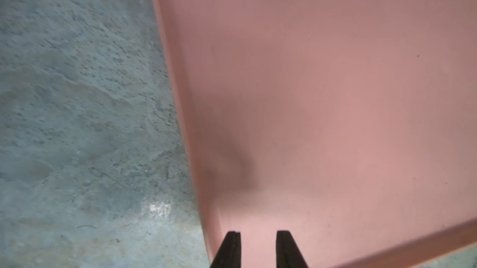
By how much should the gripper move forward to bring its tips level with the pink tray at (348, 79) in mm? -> 62 millimetres
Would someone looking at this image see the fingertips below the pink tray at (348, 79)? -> yes
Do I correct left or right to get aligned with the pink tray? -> right
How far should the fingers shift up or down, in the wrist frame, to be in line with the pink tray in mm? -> 63 millimetres up
